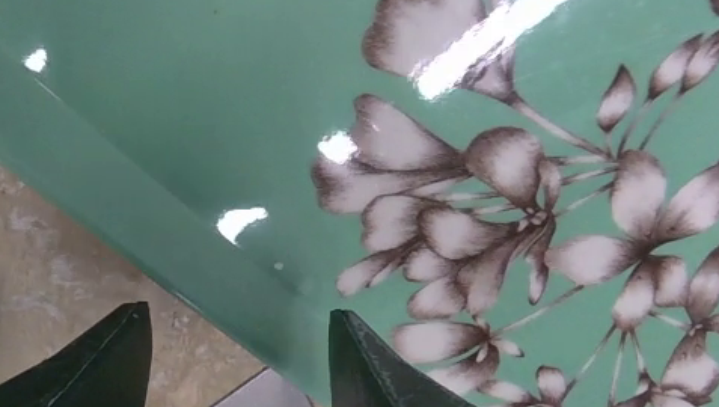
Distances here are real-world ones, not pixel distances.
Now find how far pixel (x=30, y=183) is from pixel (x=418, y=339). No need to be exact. approx. 4 in
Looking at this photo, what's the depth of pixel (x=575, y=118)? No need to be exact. approx. 6 in
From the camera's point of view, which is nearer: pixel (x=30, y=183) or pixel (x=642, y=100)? pixel (x=30, y=183)
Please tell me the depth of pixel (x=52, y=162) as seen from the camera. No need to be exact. approx. 5 in
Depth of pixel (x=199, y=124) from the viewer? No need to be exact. approx. 5 in
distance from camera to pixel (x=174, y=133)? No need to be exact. approx. 5 in
